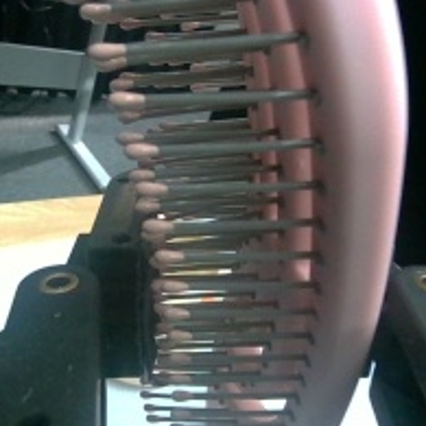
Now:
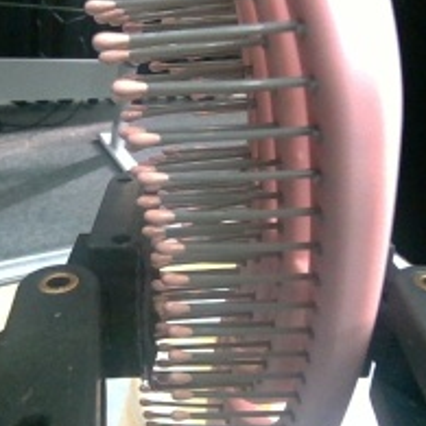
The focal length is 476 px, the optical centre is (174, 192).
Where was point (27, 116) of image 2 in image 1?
out of view
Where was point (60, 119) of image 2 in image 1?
[18, 108]
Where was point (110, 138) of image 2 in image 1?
[68, 130]
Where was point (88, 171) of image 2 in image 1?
[44, 159]
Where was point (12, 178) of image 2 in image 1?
out of view
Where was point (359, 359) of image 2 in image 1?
on the gripper
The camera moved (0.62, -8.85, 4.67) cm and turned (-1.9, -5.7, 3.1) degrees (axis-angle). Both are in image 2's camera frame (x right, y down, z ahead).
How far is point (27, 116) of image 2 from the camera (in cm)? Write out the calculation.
Match in image 1: out of view, so can't triangulate
Estimated depth ≈ 210.6 cm
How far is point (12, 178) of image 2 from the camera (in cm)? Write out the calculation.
Match in image 1: out of view, so can't triangulate
Estimated depth ≈ 170.3 cm
